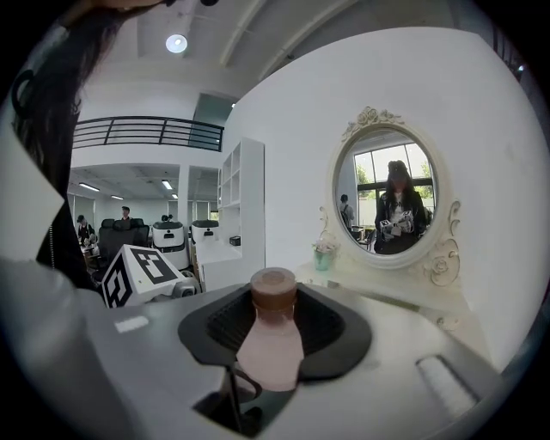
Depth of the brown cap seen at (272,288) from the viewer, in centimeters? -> Roughly 9 centimeters.
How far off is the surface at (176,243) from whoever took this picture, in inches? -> Roughly 74 inches.
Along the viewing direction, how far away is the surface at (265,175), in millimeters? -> Roughly 1230 millimeters.
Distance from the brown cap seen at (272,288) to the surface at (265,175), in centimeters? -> Roughly 124 centimeters.
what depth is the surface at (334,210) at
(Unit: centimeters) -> Roughly 60 centimeters.
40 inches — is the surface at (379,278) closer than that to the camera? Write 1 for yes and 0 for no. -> 1
